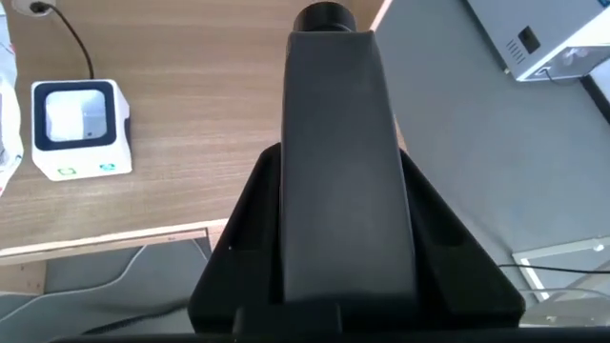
Input: Quick check: how far is the spot at column 318, row 228 from the spot at column 490, row 52? (in m)
Output: About 2.2 metres.
Input: how far is the spot at column 557, row 164 from the spot at column 531, row 69 in real life
(in m)
Output: About 0.5 metres.
Input: How far does the spot at column 127, row 122 lie from the point of view of this shot? (in m)
Output: About 0.4 metres.
Input: For the spot at column 589, row 222 and the spot at column 318, row 228, whose distance to the camera is larger?
Output: The spot at column 589, row 222.
